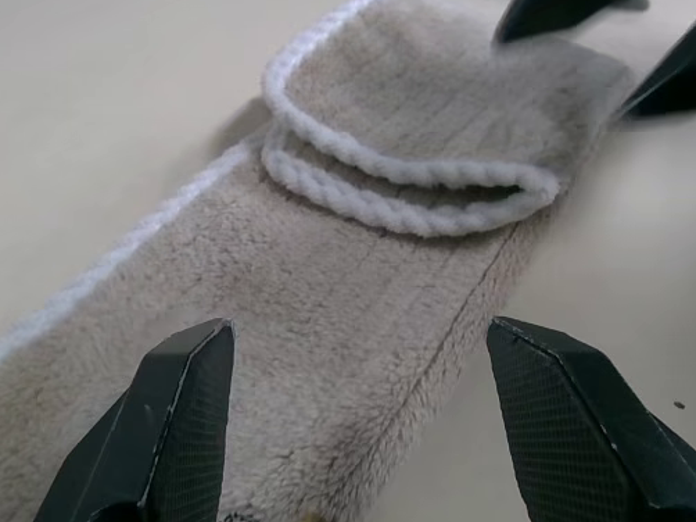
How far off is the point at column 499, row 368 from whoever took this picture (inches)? The depth is 4.0 inches.
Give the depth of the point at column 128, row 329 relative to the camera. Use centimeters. 14.2 centimeters.
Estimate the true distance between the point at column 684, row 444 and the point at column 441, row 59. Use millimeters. Roughly 198 millimeters in a straight line.
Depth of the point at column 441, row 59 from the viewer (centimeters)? Close to 23.4 centimeters.
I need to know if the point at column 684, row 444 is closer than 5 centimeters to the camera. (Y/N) N
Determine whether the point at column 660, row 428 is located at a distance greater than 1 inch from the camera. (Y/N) Y
